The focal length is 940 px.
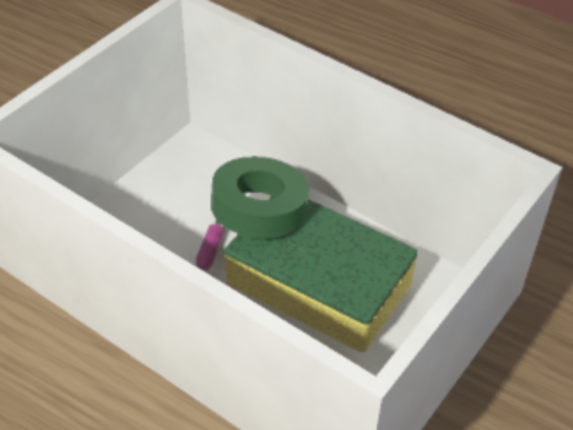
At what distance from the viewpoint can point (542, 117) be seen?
77.0cm

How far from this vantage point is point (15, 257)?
2.048 ft

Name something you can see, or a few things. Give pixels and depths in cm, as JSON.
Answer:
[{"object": "plug", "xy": [209, 246], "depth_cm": 64.7}, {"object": "sponge", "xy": [326, 275], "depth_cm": 60.1}]

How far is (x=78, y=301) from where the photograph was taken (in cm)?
60.3

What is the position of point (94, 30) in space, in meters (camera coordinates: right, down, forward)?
(-0.169, -0.162, 0.837)

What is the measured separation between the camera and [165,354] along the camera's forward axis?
570mm

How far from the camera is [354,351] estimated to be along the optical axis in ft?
1.985

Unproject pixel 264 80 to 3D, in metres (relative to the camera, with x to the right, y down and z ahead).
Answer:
(-0.016, -0.095, 0.665)

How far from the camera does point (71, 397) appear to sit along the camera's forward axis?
582 millimetres

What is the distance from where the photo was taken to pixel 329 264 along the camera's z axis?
0.607 meters

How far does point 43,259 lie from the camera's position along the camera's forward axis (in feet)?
1.958

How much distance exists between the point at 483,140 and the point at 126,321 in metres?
0.245
